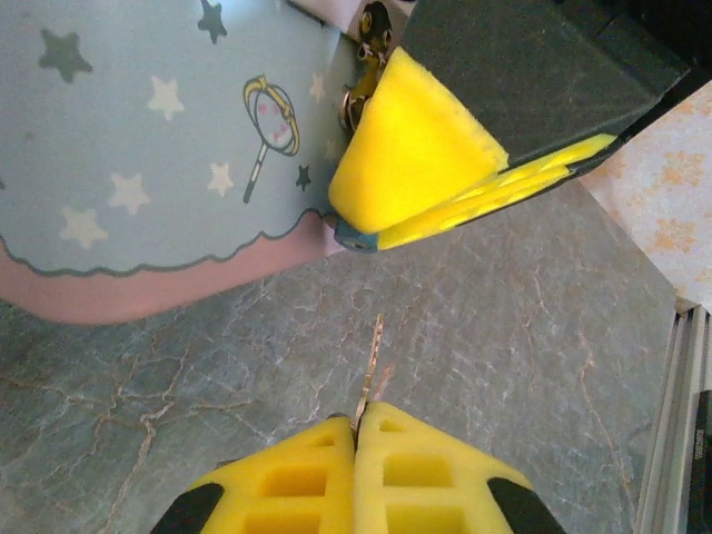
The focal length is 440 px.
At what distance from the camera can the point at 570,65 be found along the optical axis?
3.44 inches

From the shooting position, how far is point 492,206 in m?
0.130

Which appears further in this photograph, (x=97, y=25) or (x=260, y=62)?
(x=260, y=62)

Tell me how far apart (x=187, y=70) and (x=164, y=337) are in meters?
0.156

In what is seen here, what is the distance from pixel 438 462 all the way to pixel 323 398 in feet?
0.528

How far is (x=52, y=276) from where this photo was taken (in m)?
0.064

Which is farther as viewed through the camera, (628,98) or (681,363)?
(681,363)

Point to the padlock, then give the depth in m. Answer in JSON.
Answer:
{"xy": [350, 236], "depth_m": 0.109}

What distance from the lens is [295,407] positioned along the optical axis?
21.4 centimetres

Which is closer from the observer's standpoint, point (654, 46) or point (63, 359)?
point (654, 46)

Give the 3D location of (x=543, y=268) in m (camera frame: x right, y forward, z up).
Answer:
(0.191, 0.431, -0.001)

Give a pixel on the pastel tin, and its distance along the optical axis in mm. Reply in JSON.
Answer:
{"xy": [146, 167], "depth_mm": 67}

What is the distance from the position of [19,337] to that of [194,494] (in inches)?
5.97

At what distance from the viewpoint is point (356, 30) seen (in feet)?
0.342

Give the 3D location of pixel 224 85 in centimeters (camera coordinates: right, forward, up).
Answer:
(-2.2, 7.6, 3.2)

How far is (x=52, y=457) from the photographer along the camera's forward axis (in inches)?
6.09

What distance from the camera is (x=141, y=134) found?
65 mm

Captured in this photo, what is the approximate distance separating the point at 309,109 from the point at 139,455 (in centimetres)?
14.9

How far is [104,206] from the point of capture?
0.209 ft

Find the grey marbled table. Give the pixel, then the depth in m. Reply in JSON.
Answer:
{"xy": [223, 366], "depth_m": 0.206}
